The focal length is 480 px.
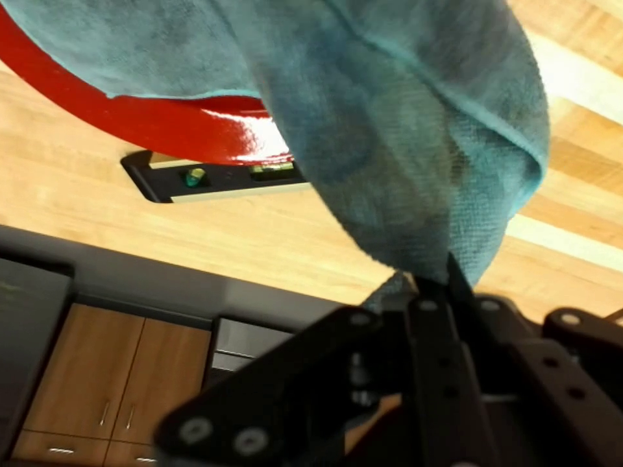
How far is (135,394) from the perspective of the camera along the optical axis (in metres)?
2.349

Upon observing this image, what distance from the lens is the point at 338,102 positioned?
180 mm

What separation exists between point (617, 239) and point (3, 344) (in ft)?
7.799

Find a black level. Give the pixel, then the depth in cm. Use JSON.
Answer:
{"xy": [217, 178], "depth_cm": 34.5}

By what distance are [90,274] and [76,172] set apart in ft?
7.300

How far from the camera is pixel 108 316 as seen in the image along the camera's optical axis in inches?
98.69

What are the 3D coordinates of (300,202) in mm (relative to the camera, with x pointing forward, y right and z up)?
(390, -9, 26)

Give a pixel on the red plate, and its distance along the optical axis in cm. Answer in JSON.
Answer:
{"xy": [177, 130], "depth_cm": 30.8}

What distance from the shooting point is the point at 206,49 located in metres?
0.215

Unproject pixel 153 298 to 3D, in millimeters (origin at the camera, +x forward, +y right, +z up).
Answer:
(2550, -818, -340)

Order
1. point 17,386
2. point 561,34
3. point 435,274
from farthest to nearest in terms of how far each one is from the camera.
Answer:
point 17,386
point 561,34
point 435,274

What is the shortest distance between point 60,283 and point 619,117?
2.510m

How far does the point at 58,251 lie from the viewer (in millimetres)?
2249

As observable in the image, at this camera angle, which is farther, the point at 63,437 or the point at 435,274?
the point at 63,437

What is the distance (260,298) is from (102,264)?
757 mm

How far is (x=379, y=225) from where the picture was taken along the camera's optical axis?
169 mm

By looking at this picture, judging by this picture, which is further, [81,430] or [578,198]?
[81,430]

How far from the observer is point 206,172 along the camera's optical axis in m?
0.341

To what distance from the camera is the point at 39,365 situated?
2.171m
